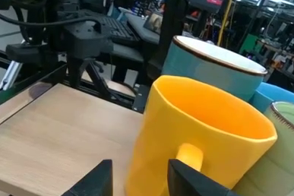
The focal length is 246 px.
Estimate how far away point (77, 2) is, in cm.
37.5
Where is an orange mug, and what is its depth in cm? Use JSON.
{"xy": [197, 140], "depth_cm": 14.0}
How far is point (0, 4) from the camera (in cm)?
31.9
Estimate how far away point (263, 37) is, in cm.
454.5
